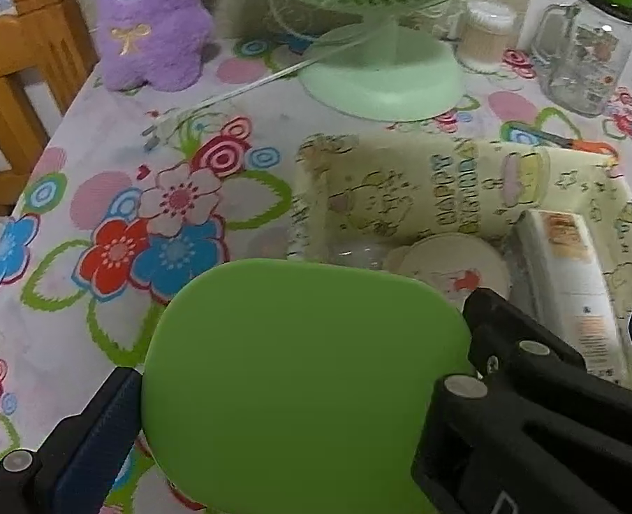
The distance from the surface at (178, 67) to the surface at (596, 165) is 381 mm.
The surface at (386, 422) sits 101 mm from the camera.
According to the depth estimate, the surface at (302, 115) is 380 mm from the camera.
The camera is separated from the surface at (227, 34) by 467 mm.
